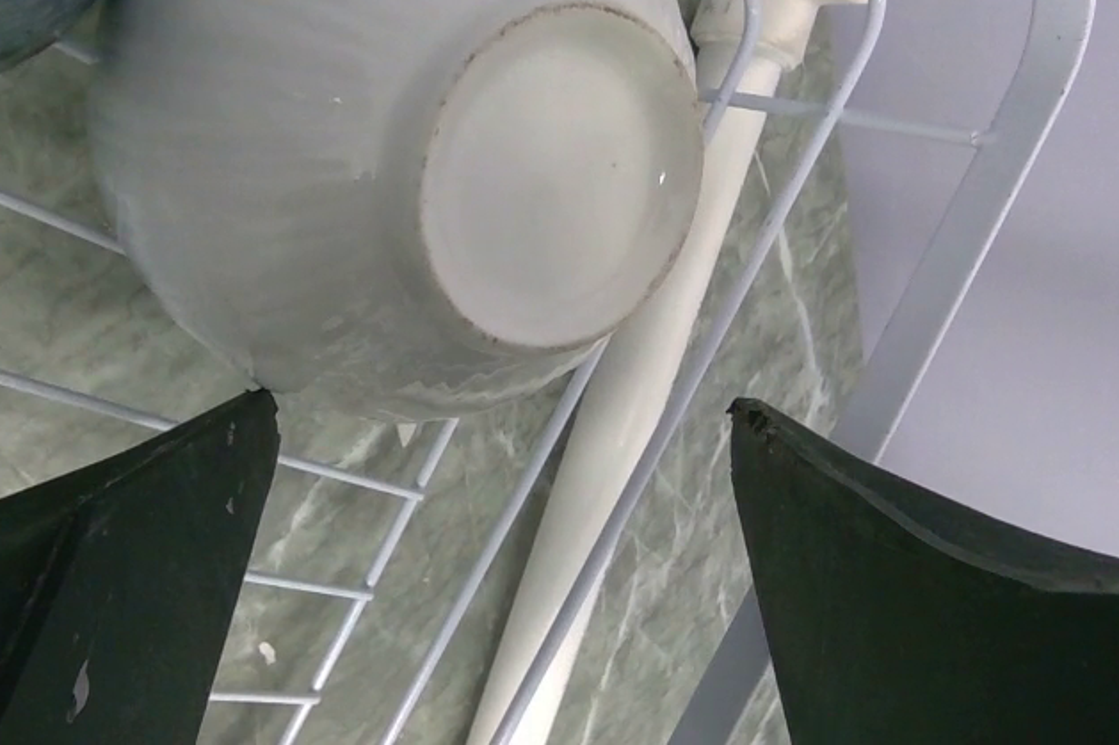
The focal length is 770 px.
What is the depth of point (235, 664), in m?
0.213
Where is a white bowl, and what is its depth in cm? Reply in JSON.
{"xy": [401, 139], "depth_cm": 9.4}
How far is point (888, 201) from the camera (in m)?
0.313
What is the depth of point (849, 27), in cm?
28.1
